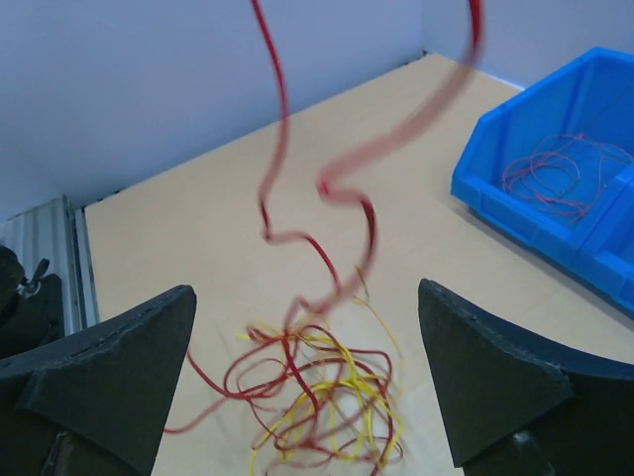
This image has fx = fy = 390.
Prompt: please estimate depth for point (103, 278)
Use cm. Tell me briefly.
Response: From the lens, point (103, 278) is about 51.2 cm away.

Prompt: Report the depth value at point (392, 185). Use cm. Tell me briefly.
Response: Point (392, 185) sits 53.0 cm from the camera.

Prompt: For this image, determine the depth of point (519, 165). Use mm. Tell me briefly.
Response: Point (519, 165) has a depth from the camera of 492 mm.

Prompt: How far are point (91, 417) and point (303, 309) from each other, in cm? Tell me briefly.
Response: The distance of point (91, 417) from point (303, 309) is about 34.6 cm.

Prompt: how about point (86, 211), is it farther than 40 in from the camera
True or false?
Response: false

